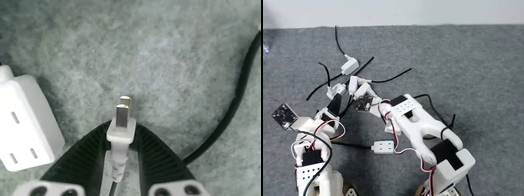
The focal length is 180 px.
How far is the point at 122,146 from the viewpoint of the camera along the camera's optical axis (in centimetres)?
10.9

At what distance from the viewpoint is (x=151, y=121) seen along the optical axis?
119mm

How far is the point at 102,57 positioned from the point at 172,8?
0.044m

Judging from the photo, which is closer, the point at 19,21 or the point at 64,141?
the point at 19,21

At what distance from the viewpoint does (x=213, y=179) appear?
0.465 ft

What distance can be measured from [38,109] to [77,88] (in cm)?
2.3

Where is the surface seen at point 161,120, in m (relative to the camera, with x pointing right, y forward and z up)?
(0.018, 0.119, -0.015)

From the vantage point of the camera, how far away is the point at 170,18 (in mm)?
94

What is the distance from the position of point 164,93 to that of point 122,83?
0.085 feet

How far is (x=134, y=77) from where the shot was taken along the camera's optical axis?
0.350ft

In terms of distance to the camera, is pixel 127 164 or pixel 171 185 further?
pixel 127 164

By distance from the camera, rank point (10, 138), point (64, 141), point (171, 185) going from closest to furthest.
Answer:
point (171, 185), point (10, 138), point (64, 141)

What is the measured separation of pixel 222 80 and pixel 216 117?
2.5cm

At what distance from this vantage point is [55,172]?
80 millimetres

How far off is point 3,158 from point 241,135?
0.147 meters

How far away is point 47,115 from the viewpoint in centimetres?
10.5

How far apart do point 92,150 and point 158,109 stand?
4.7cm

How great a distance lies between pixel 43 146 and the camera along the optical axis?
0.099 metres

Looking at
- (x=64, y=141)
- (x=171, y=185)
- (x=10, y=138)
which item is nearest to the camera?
(x=171, y=185)

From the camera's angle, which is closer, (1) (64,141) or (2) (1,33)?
(2) (1,33)

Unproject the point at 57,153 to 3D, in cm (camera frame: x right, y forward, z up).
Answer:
(-4.5, 10.8, -3.3)

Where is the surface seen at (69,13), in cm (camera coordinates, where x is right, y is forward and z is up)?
(-3.3, 9.2, 4.2)

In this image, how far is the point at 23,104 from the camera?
91 mm
